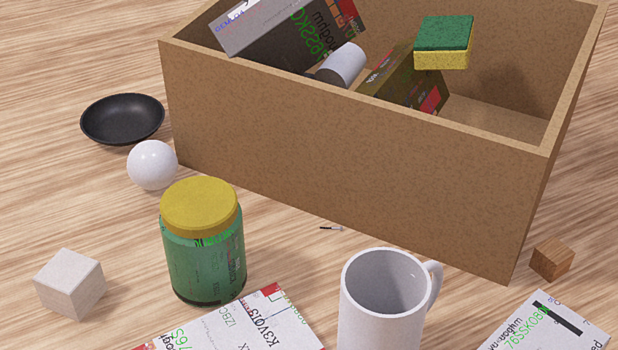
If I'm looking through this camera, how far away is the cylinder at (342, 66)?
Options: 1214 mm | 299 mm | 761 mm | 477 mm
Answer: 761 mm
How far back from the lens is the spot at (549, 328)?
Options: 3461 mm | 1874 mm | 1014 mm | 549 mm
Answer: 549 mm
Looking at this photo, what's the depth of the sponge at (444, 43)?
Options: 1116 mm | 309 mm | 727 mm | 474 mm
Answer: 727 mm
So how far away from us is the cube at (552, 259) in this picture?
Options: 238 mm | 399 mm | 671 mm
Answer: 671 mm
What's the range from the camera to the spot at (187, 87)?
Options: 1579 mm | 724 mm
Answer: 724 mm
